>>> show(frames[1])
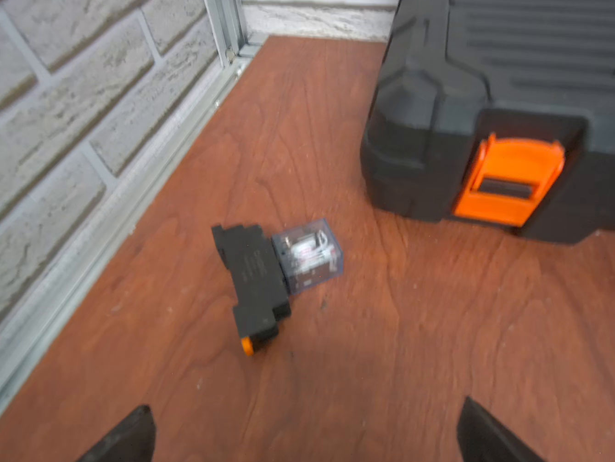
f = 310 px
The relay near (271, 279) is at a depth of 164mm.
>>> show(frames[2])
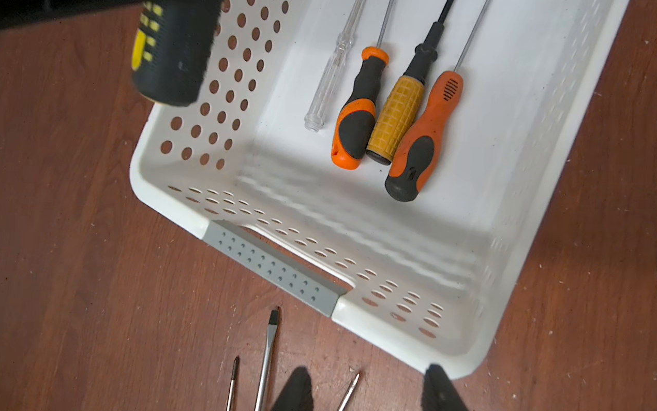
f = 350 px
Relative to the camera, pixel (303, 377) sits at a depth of 90mm.
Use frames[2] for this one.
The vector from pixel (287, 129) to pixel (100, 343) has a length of 230mm.
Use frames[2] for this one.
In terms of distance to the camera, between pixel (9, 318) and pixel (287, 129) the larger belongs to pixel (9, 318).
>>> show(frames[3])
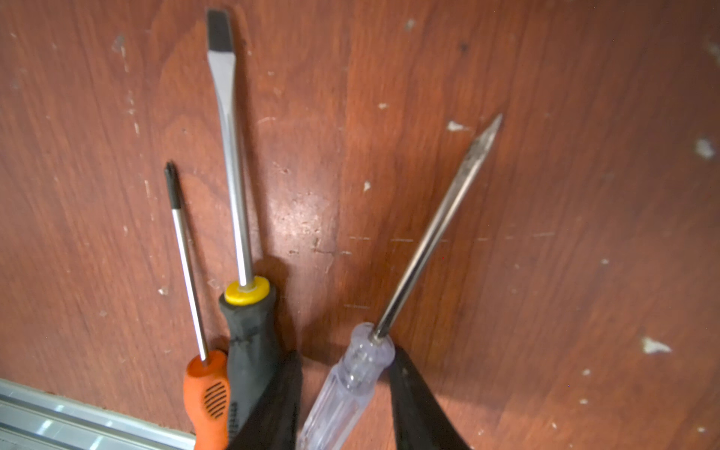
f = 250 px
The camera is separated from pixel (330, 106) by 71mm.
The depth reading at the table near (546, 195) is 70mm.
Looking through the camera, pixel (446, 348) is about 91mm away.
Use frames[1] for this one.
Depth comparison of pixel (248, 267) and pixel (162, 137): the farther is pixel (162, 137).
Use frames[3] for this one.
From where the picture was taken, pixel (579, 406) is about 90mm away.
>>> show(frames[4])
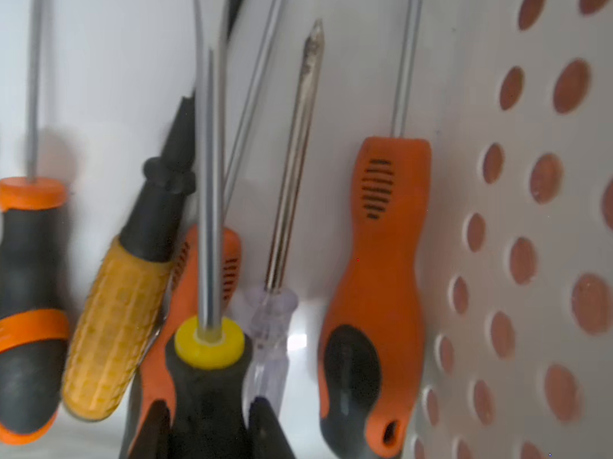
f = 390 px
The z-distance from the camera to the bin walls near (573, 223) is 81mm.
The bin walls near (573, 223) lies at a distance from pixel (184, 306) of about 87mm.
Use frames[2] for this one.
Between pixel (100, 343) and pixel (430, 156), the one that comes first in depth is pixel (430, 156).
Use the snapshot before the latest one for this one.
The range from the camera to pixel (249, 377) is 89mm.
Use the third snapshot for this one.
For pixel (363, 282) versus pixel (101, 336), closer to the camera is pixel (363, 282).
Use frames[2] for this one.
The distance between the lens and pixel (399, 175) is 213mm.
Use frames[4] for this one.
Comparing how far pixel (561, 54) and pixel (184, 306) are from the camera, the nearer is pixel (561, 54).
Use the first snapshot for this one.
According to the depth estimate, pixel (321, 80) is 314mm from the camera.
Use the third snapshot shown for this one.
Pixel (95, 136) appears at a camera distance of 86mm.
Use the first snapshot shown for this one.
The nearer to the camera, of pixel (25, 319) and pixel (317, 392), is pixel (317, 392).
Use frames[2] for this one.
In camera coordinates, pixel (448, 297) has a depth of 214mm.
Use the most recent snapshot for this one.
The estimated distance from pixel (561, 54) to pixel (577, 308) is 43mm.
